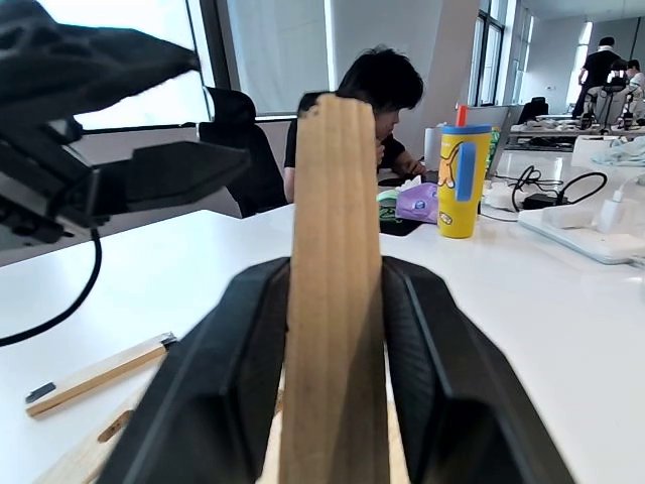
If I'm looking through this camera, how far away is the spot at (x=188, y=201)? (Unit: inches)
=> 5.2
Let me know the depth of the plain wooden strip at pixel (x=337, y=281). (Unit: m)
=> 0.085
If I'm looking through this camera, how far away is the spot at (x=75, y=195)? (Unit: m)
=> 0.139
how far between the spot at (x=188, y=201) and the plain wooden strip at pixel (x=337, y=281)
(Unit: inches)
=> 3.3
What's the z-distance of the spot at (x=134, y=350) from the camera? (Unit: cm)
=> 33.8
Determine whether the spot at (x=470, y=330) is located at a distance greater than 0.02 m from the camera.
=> yes
